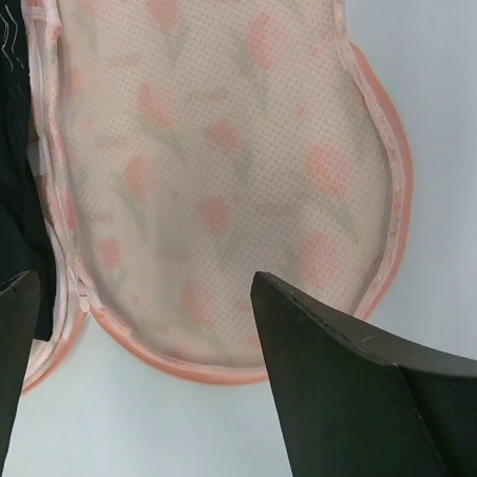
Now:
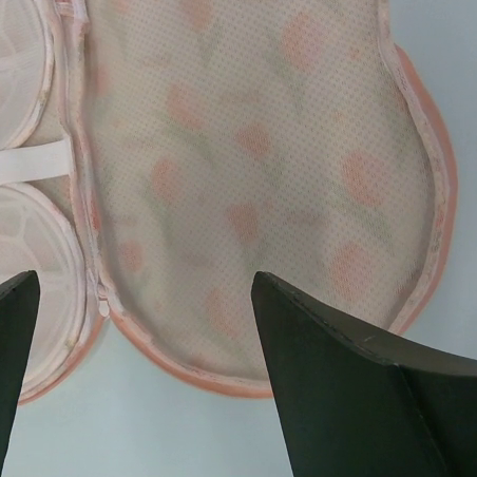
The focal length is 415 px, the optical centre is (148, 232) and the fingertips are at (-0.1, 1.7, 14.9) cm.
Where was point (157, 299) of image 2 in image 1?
[135, 293]
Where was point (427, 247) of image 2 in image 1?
[387, 233]
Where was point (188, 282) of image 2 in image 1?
[164, 275]
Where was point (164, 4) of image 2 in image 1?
[132, 6]
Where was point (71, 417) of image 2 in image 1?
[58, 412]
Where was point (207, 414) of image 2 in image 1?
[187, 403]
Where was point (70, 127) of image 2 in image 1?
[44, 128]
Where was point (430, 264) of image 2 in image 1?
[390, 249]
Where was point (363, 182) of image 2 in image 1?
[326, 173]
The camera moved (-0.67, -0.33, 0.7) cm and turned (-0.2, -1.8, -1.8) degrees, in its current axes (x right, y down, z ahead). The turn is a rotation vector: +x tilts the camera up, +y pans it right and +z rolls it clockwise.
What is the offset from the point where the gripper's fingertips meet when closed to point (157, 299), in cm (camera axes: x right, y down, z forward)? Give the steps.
Same point in image 1: (135, 293)
Lens distortion: small
With the camera's turn undone = (135, 293) rotated by (0.2, 1.8, 1.8) degrees = (146, 291)
Disparity in x = 146 - 157 = -11 px
Pixels from centre = 146 - 148 = -2 px
Depth = (focal length × move right - pixels from centre × move ahead) / disparity = (415 × (-0.67) - (-2) × 0.7) / (-11) = (-278.05 - (-1.4)) / (-11) = -276.65 / (-11) = 25.1 cm
Right of the camera = (x - centre x) × depth / focal length = (157 - 148) × 25.1 / 415 = 0.5 cm
Down from the camera = (y - centre y) × depth / focal length = (299 - 232) × 25.1 / 415 = 4.1 cm
From the fingertips = (right, down, depth) - fingertips = (0.5, 4.1, 25.1) - (-0.1, 1.7, 14.9) = (0.6, 2.4, 10.2) cm
Between the fingers? no
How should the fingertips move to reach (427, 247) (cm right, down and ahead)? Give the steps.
Same point in image 1: (387, 233)
Lens distortion: small, but there's too little parallax to triangulate reliably
Depth ≈ 19.2 cm
Right of the camera ≈ 13.1 cm
Down from the camera ≈ 0.7 cm
From the fingertips = (right, down, depth) - fingertips = (13.1, 0.7, 19.2) - (-0.1, 1.7, 14.9) = (13.2, -1.0, 4.3) cm
Between the fingers? no
